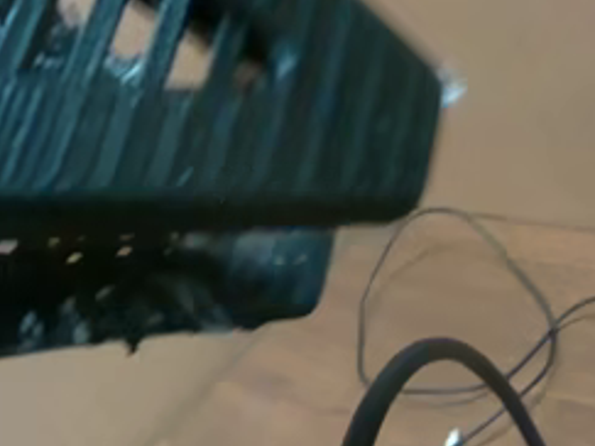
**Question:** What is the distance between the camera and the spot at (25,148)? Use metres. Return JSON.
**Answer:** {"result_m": 0.054}

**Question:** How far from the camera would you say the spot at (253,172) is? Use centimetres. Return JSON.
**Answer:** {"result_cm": 6.1}

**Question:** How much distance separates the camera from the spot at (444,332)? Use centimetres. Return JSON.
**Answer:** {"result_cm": 70.7}

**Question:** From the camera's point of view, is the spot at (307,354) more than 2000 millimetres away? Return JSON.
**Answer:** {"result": false}

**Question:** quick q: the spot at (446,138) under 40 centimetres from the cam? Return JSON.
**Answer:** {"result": false}

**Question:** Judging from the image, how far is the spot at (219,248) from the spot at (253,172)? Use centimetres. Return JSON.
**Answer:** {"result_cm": 3.9}

